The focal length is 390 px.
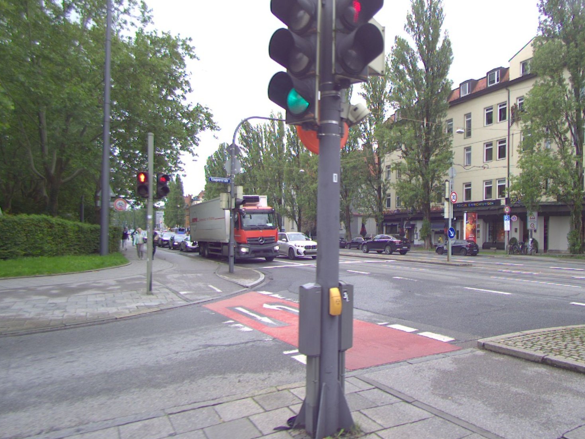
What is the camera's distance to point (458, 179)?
158 ft

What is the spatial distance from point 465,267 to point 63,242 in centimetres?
1840

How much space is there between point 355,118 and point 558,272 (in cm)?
1553

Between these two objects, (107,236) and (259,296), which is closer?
(259,296)

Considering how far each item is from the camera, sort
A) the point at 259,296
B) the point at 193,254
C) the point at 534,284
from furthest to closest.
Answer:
1. the point at 193,254
2. the point at 534,284
3. the point at 259,296

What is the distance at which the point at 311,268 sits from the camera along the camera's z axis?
109 inches

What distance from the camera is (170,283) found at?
10.9 metres

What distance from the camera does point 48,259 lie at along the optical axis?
15130 mm

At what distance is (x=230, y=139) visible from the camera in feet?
48.7

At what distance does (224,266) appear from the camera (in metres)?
16.5

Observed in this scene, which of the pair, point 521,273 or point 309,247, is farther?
point 521,273

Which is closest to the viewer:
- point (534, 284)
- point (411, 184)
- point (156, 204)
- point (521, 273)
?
point (534, 284)

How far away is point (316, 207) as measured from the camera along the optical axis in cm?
277

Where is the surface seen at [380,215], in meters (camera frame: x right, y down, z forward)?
(11.88, -0.49, 52.03)

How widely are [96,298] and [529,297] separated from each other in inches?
389

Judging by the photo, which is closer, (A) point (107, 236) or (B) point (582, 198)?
(A) point (107, 236)

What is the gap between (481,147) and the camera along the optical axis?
148 feet

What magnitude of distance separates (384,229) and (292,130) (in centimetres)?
6013

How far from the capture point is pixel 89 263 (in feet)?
47.7

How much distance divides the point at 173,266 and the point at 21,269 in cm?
503

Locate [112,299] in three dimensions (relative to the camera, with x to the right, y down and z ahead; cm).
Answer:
(-386, 166, 873)

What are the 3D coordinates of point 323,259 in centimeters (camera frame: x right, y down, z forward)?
(22, 27, 276)

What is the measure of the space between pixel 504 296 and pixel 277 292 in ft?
18.5
